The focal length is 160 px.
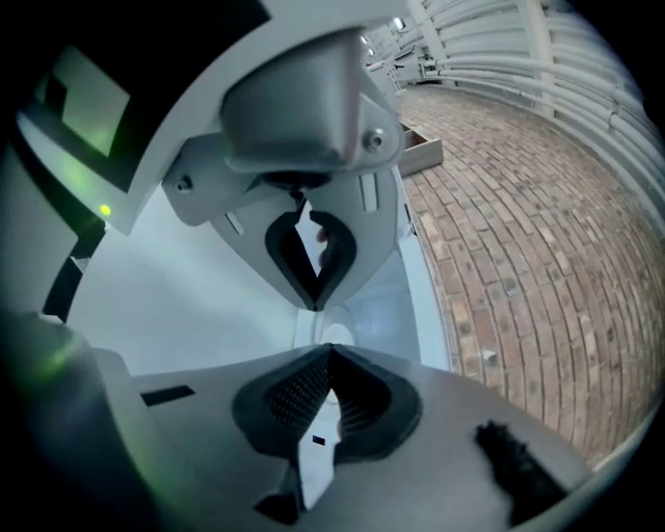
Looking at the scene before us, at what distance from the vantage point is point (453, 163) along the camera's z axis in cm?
57.6

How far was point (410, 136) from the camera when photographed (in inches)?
27.35

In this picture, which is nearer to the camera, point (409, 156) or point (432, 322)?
point (432, 322)

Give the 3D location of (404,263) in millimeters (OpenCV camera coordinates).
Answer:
(104, -2, 219)

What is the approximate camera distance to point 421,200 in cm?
58.8

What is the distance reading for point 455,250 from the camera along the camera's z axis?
42.8cm

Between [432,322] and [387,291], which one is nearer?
[432,322]

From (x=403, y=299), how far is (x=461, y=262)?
0.220 m

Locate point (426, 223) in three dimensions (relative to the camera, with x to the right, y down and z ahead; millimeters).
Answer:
(346, -152, 527)

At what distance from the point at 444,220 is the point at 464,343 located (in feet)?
1.356

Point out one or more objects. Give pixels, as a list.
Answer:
- brick wall (520, 208)

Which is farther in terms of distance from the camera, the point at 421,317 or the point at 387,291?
the point at 387,291

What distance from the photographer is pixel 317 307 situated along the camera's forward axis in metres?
0.136

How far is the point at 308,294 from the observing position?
12.5cm

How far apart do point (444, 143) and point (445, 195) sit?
1.597 ft

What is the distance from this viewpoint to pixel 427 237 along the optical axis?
0.504 m

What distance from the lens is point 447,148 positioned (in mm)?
642

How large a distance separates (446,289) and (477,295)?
0.091 metres
